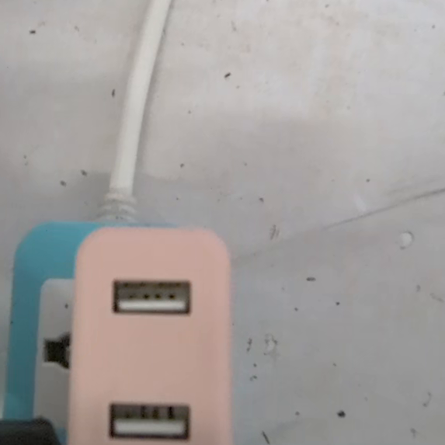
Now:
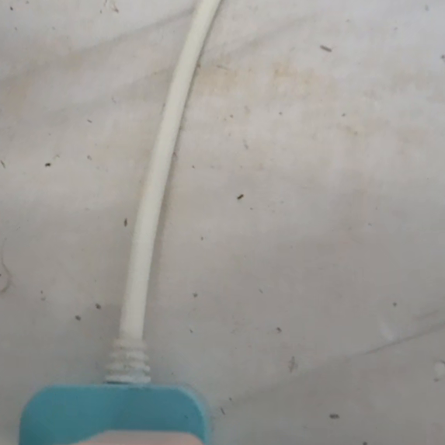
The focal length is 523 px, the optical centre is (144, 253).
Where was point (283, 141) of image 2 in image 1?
[269, 26]
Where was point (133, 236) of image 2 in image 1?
[120, 106]
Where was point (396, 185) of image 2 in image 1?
[372, 73]
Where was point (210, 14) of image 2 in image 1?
out of view
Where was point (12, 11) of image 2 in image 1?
out of view
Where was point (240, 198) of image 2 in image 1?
[227, 76]
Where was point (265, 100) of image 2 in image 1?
out of view
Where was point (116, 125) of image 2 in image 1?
out of view
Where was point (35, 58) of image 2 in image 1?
out of view
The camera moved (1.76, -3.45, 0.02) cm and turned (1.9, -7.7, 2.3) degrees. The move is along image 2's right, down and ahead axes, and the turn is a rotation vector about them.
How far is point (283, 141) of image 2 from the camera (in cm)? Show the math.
In image 1: (269, 26)
Lens distortion: small, but non-square pixels can throw off triangulation
Depth by eye: about 17.6 cm
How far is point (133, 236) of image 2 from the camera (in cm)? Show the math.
In image 1: (120, 106)
Lens distortion: small, but non-square pixels can throw off triangulation
Depth by eye: about 17.5 cm
